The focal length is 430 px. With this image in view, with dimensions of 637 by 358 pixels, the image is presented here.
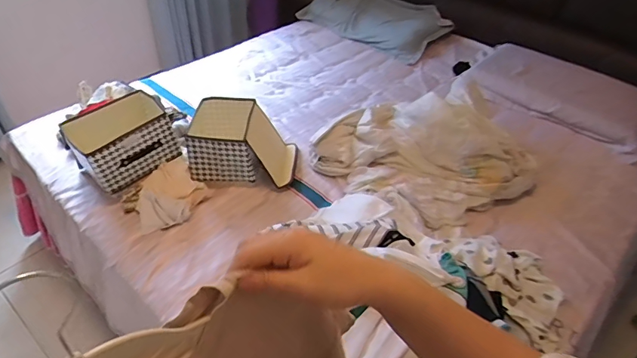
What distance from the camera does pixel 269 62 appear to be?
205.9cm

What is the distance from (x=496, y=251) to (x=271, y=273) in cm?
100.3

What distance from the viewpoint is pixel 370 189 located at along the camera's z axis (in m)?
1.334

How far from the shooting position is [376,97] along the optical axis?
1.953 meters

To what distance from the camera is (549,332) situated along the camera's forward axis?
1079 millimetres

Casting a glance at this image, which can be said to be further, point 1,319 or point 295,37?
point 295,37

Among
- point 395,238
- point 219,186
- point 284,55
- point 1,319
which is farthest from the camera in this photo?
point 284,55

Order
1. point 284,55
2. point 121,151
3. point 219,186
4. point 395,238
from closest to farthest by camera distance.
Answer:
point 395,238 < point 121,151 < point 219,186 < point 284,55

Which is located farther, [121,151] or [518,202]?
[518,202]

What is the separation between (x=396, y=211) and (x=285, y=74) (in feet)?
3.340

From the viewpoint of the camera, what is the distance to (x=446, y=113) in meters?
1.390

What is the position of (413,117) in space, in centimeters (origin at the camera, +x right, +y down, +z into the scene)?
(31.5, -20.3, 143.1)

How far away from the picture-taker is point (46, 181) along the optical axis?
4.547 feet

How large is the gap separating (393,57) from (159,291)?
153.8 cm

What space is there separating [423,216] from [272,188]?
0.471 metres

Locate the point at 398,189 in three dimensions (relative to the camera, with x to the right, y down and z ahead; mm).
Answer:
(241, 33, 1314)

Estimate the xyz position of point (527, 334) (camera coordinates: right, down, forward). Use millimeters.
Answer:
(490, 363, 1015)

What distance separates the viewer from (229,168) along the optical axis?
4.372 feet

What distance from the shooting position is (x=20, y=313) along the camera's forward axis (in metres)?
1.545

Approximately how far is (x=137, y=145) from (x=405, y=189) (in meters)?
0.803

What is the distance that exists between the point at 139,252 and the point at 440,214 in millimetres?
864

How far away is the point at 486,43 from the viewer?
2.308m

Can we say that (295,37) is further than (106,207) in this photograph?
Yes
